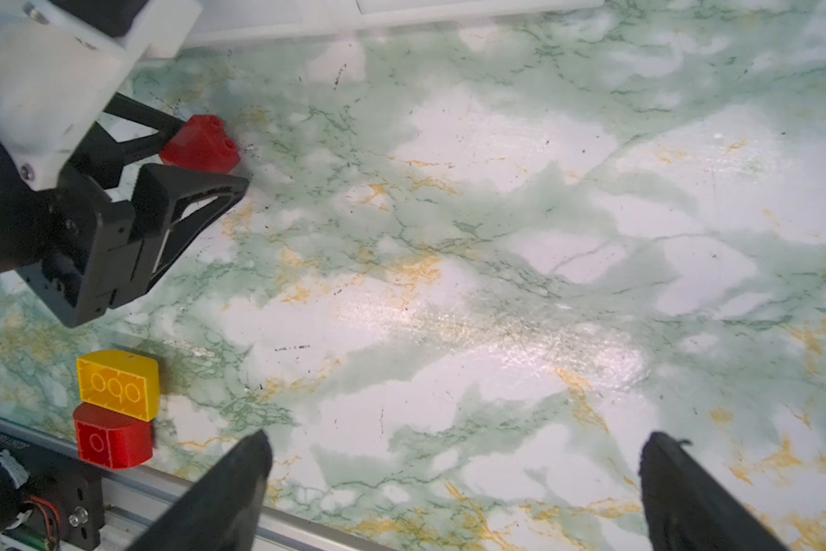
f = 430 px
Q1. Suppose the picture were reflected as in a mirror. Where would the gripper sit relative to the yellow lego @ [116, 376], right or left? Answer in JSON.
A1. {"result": "left"}

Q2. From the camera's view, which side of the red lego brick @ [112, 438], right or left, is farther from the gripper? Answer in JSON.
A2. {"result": "left"}

